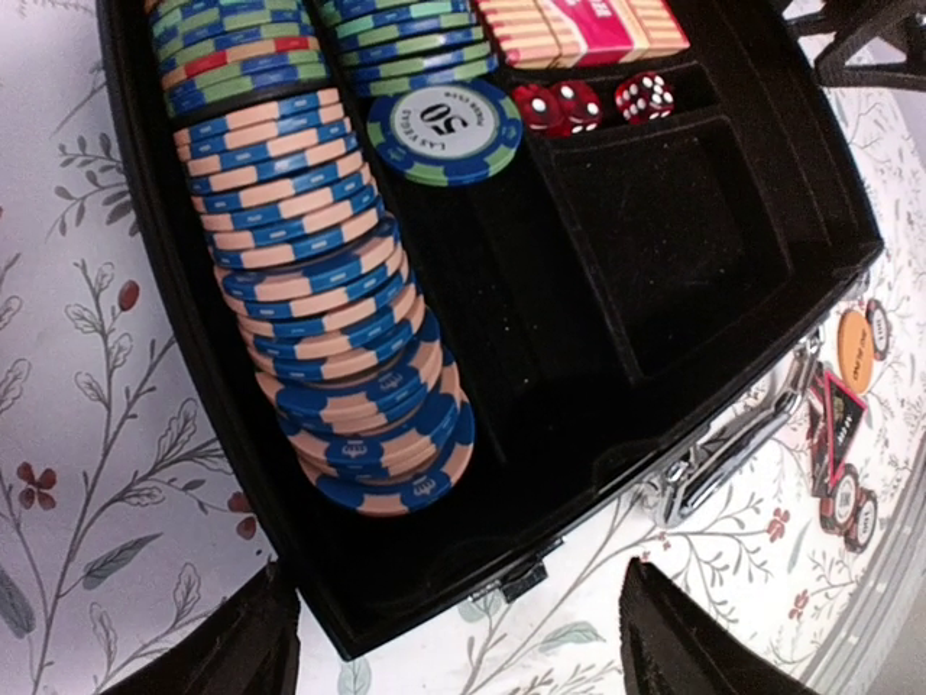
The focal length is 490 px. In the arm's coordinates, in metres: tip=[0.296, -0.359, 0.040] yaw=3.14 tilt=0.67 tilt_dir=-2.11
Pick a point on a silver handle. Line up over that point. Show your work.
Silver handle: pixel (738, 436)
Where the gripper would land: (460, 590)
Offset right in the image ≈ 0.132 m
Offset up in the image ≈ 0.022 m
Image right, in the arm's axes = (cos(yaw), sin(yaw)) = (cos(3.14), sin(3.14)) = (-1.000, 0.002)
Image up, in the arm's axes = (-sin(yaw), cos(yaw)) = (-0.002, -1.000)
Move = offset right × image right + offset up × image up = 0.132 × (-1.000, 0.002) + 0.022 × (-0.002, -1.000) = (-0.132, -0.022) m
New position = tip + move = (0.296, -0.359) + (-0.132, -0.022) = (0.164, -0.381) m
Distance to move = √((-0.132)² + (-0.022)²) = 0.134 m
Lined up before moving (within 0.02 m)? 0.134 ≥ 0.02, so no
